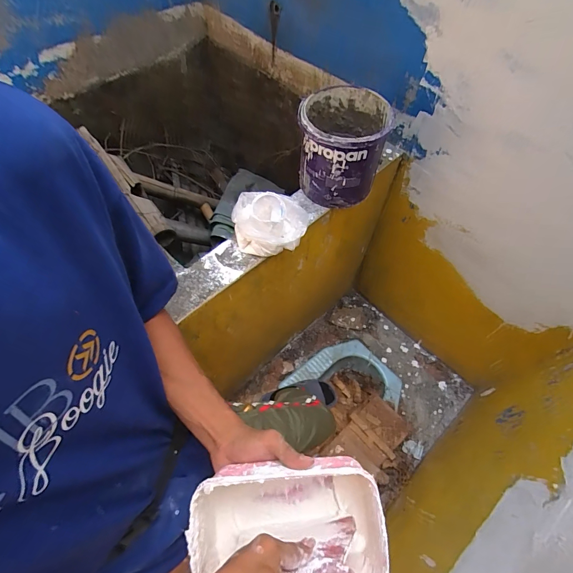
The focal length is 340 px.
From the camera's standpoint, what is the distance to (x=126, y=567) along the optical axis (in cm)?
42.9

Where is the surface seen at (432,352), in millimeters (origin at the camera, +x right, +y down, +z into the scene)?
(582, 265, 1366)

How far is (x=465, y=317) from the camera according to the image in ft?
3.647

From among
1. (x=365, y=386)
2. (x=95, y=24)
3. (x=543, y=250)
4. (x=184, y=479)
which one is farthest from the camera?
(x=365, y=386)

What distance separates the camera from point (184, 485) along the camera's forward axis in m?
0.495

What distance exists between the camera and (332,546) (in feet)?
1.060

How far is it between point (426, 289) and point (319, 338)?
18.20 inches

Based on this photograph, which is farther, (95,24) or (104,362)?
(95,24)

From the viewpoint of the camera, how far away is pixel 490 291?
0.979m

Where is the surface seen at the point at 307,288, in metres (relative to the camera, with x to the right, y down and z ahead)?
(0.064, 0.008, 1.056)

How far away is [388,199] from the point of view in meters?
1.015

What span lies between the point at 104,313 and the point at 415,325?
4.091ft

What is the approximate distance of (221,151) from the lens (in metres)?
1.527

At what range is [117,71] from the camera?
105.1cm

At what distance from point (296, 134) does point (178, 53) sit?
1.526 feet

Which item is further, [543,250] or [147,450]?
[543,250]

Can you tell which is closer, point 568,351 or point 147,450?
point 147,450

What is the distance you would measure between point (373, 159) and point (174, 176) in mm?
949

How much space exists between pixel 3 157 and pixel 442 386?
1.438 meters

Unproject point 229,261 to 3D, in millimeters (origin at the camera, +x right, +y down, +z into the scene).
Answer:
(-122, -52, 726)

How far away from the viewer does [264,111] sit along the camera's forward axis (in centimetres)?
120.7

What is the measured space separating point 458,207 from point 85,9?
1.101m

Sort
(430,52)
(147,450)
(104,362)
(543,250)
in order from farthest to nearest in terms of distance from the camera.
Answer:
(543,250)
(430,52)
(147,450)
(104,362)
